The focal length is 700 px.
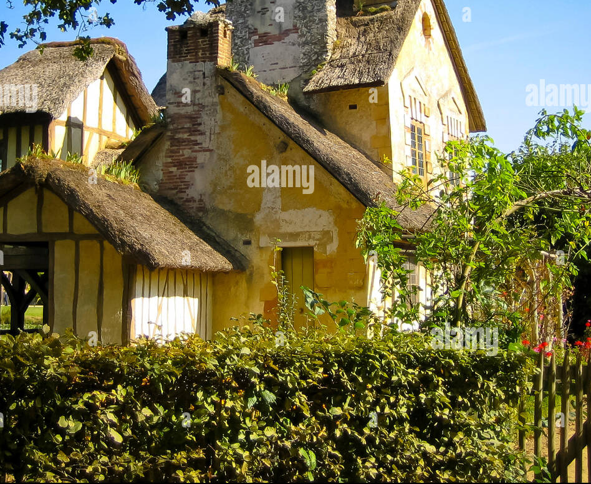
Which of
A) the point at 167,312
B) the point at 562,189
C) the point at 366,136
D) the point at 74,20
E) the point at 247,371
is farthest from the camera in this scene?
the point at 366,136

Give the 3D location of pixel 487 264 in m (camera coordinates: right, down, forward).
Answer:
(1.76, 0.21, 6.50)

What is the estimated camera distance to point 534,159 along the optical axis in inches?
289

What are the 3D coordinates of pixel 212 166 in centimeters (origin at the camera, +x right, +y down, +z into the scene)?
(-153, -139, 1275)

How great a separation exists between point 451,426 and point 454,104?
43.4 ft

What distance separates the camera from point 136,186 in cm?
1263

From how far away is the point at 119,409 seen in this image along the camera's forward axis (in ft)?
15.5

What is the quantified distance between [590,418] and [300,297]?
6694mm

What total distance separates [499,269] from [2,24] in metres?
6.35

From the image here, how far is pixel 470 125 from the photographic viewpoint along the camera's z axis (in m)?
18.8

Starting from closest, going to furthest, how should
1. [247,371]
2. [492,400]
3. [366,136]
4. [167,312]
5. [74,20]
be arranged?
[247,371]
[492,400]
[74,20]
[167,312]
[366,136]

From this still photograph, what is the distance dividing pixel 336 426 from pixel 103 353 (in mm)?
1703

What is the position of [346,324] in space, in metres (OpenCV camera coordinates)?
(0.43, 0.68, 5.88)

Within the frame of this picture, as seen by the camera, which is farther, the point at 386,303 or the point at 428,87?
the point at 428,87

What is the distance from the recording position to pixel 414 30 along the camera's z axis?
1514 cm

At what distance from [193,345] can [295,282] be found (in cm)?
728

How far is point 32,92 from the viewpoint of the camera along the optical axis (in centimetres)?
1597

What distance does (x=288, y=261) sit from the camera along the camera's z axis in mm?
12307

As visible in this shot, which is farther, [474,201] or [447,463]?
[474,201]

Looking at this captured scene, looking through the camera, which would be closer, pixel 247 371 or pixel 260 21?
pixel 247 371

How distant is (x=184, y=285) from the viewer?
11671 mm

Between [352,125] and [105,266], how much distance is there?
19.3 feet

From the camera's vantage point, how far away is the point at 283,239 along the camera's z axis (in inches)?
477
